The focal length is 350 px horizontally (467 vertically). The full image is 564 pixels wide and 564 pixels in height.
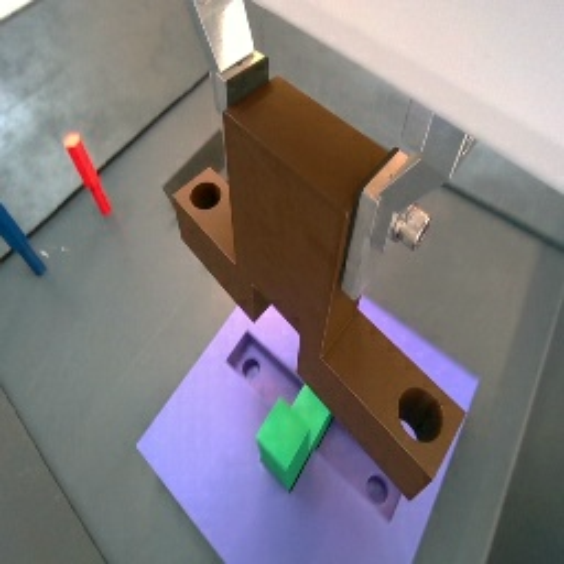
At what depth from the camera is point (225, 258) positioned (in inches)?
8.12

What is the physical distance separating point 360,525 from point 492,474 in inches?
6.10

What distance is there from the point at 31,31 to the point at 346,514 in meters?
0.640

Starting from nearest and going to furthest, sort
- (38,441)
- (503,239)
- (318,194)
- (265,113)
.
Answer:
(318,194), (265,113), (38,441), (503,239)

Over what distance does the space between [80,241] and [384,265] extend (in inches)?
17.25

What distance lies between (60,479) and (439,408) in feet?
1.253

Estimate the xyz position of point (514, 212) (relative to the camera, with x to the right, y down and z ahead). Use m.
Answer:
(0.322, -0.073, 0.461)

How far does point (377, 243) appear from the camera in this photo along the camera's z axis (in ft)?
0.395

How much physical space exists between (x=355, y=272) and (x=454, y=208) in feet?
1.400

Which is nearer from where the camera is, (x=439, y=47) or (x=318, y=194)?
(x=439, y=47)

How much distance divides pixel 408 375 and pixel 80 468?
14.00 inches

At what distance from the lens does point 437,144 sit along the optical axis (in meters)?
0.092

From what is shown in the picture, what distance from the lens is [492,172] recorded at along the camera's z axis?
46.9 centimetres

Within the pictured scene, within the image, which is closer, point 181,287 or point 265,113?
point 265,113

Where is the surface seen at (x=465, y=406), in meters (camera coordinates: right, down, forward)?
(0.174, 0.083, 0.312)

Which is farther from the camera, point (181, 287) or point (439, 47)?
point (181, 287)

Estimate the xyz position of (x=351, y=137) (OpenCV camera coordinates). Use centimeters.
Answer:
(3.0, -4.3, 13.5)

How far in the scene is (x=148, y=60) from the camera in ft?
1.991

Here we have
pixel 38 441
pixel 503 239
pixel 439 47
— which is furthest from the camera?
pixel 503 239

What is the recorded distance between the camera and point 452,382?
1.058 feet

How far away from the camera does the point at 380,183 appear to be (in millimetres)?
111

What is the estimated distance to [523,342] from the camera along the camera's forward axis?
1.283 feet

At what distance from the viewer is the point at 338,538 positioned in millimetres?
274
